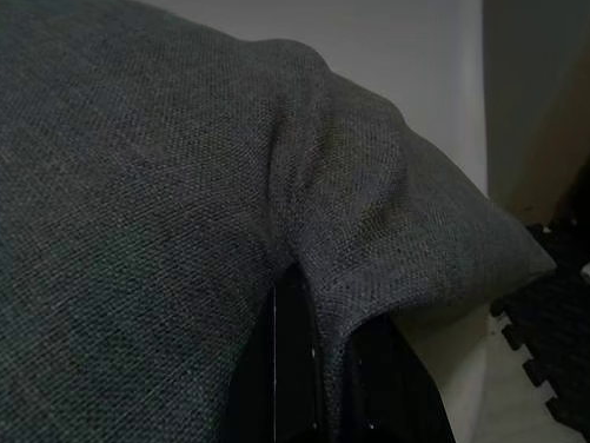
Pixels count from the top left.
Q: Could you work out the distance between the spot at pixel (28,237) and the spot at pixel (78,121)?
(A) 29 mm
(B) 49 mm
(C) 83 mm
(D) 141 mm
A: A
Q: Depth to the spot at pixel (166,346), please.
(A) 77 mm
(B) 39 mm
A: A
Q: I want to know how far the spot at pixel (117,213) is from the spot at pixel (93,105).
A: 31 mm
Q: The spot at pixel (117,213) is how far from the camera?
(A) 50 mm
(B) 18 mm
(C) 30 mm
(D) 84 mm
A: D
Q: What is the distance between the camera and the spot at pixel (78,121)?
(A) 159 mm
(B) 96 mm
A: B
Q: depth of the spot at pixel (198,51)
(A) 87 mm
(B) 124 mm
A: B
